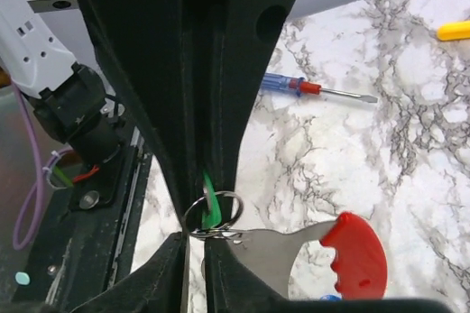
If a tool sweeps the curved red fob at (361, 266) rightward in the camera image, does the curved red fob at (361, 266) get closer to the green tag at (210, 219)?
no
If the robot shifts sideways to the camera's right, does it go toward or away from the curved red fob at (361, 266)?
toward
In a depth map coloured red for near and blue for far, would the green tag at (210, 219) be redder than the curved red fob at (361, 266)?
yes
